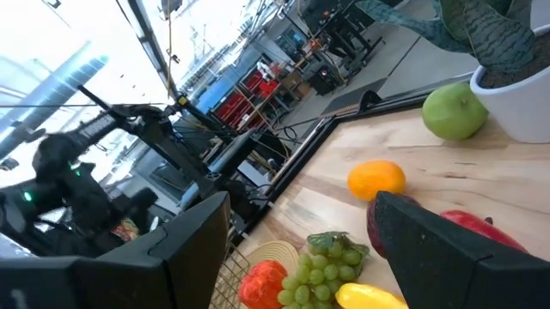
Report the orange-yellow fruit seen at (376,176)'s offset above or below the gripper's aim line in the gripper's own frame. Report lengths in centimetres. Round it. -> 10 cm down
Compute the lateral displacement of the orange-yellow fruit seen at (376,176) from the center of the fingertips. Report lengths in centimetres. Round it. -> 12 cm right
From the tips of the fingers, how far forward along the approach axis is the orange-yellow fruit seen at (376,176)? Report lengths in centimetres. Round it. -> 25 cm
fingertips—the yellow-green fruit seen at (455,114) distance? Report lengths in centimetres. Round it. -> 32 cm
